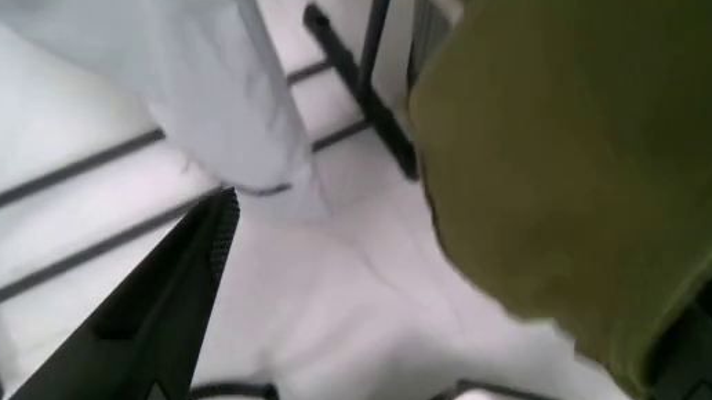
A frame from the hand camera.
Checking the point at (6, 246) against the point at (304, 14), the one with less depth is the point at (6, 246).
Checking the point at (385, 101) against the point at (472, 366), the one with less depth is the point at (472, 366).
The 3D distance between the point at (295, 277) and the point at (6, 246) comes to 17.2 inches.
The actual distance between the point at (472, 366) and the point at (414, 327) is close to 4.3 inches.
